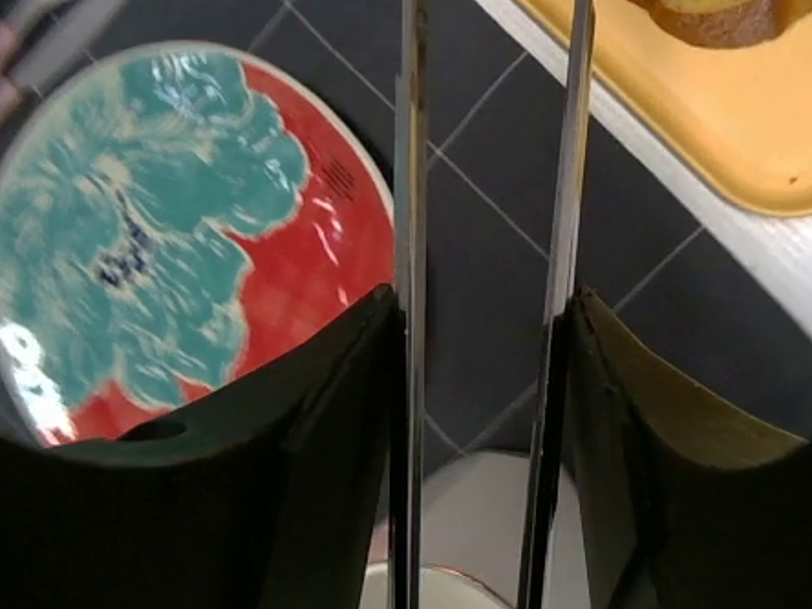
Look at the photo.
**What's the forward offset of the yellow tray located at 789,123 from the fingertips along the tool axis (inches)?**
roughly 4.5 in

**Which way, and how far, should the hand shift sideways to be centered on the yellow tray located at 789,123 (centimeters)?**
right by 10.7 cm

